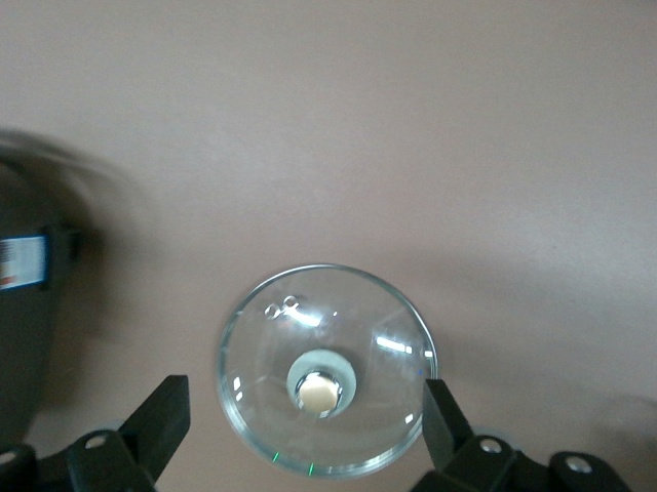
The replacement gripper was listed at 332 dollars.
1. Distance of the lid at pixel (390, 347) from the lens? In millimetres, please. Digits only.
428
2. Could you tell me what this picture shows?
A round, clear lid with a knob in its middle lies on a plain pale surface, with black gripper fingers at the bottom and a dark object with a label at the left edge.
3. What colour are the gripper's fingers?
They are black.
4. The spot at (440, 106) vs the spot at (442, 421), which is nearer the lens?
spot at (442, 421)
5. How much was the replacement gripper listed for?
332 dollars
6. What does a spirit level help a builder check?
It shows whether a surface is perfectly horizontal or vertical.
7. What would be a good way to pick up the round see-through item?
Gently, by its central knob.
